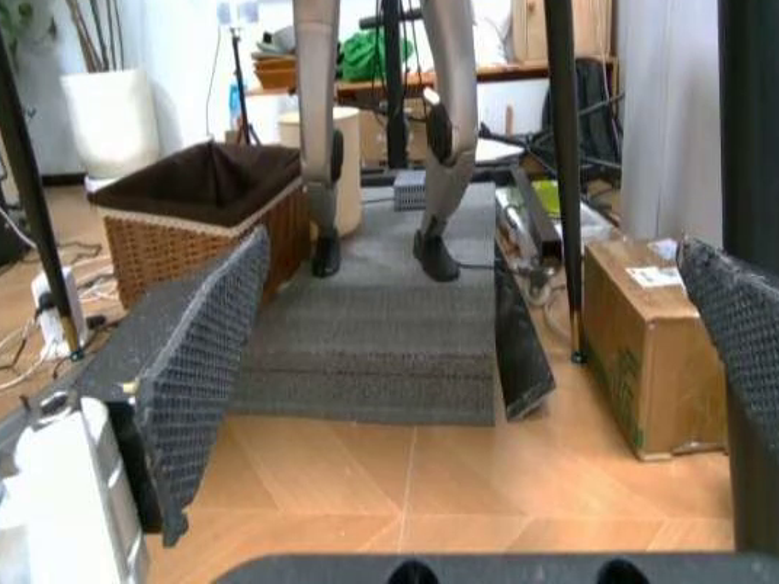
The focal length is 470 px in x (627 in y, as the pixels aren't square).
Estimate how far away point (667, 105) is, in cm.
98.8
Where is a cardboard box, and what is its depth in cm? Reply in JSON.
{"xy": [656, 365], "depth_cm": 74.3}
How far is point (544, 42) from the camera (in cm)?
214.5
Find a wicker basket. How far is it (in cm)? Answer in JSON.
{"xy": [156, 249], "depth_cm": 97.7}
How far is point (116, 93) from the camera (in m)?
2.304
